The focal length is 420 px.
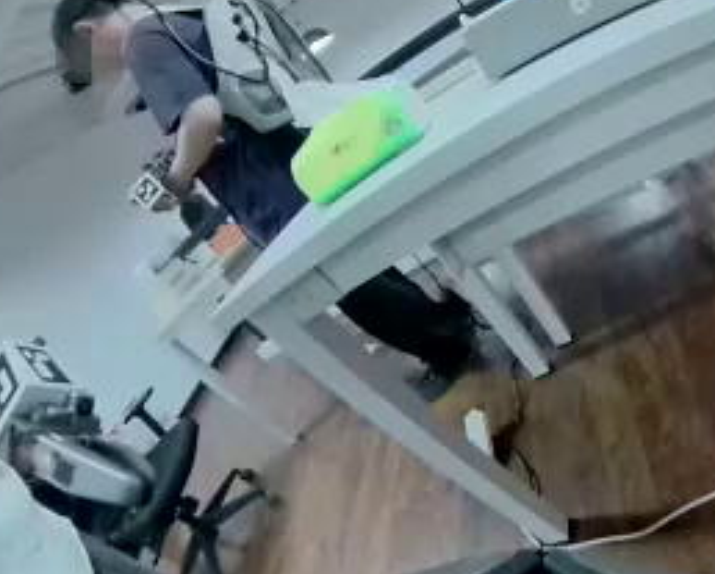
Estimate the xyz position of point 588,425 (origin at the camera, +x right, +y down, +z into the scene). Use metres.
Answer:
(0.537, 0.334, 0.859)

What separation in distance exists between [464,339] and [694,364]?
0.825 meters

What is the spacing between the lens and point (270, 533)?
1.603 meters

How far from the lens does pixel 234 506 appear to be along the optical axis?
175.9cm

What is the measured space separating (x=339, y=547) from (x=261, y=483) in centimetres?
80.7

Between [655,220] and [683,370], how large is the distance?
71.8 cm

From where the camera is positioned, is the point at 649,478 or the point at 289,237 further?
the point at 649,478

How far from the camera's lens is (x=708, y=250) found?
3.106 feet

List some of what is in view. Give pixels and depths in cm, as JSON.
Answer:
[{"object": "tissue pack", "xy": [356, 145], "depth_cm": 42.2}, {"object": "container", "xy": [577, 1], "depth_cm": 35.2}]

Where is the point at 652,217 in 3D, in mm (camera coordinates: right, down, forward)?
(1026, -292, 1256)

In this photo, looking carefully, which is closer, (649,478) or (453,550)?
(649,478)

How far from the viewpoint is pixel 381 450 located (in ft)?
4.756

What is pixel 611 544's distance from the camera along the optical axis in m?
0.612

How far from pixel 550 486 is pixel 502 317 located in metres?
0.445

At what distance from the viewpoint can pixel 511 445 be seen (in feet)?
3.305

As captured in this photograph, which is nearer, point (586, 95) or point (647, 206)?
point (586, 95)

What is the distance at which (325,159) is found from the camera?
44.4 centimetres

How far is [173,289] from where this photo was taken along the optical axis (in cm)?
178.8
